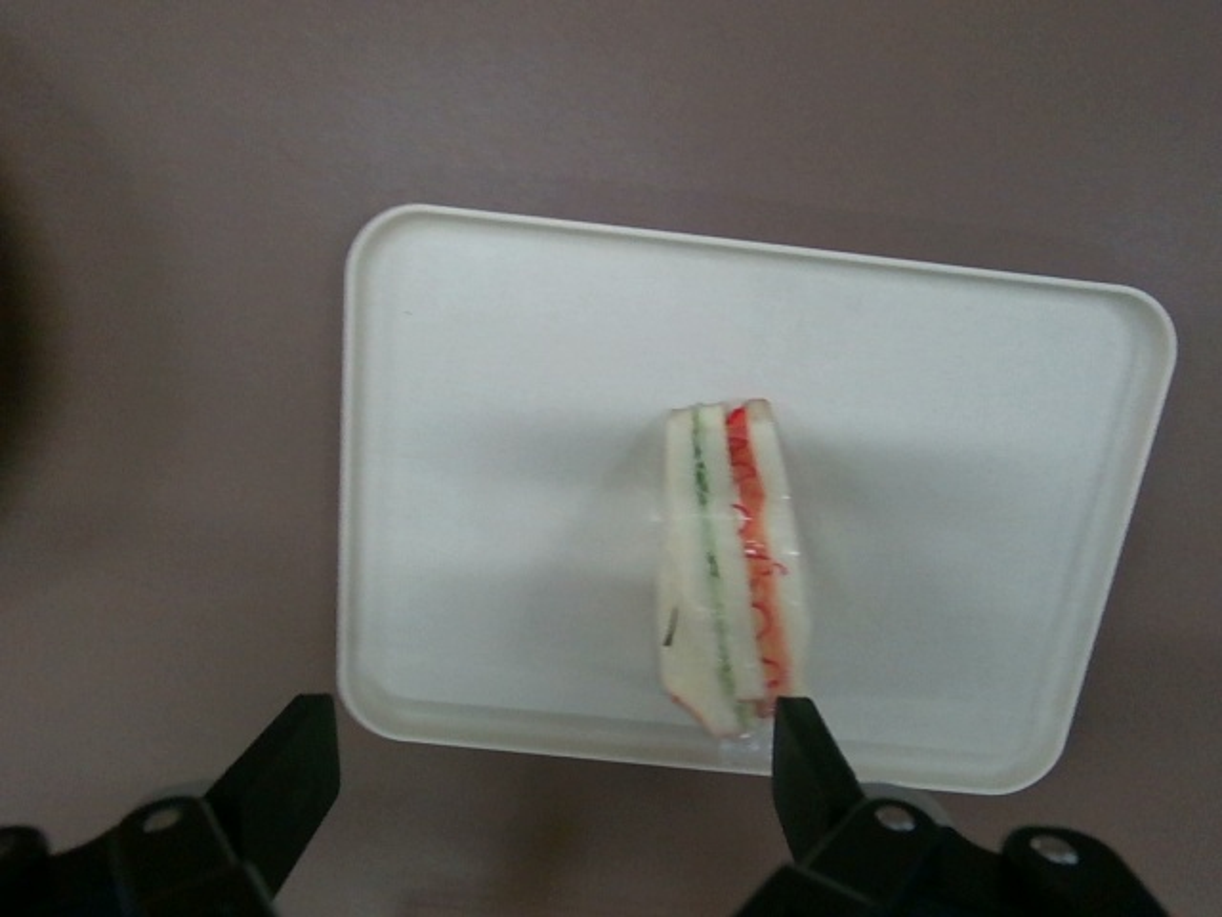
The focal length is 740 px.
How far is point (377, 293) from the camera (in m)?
0.340
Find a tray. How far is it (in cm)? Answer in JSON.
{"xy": [518, 461], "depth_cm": 35.9}
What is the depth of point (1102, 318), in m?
0.342
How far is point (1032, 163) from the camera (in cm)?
32.7
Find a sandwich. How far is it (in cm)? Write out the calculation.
Position in the image: (726, 575)
Endpoints: (714, 405), (742, 735)
Apparent span = sqrt((742 - 714)^2 + (735 - 405)^2) = 331 px
Actual span: about 14.4 cm
Depth = focal length * actual span / apparent span = 740 * 14.4 / 331 = 32.2 cm
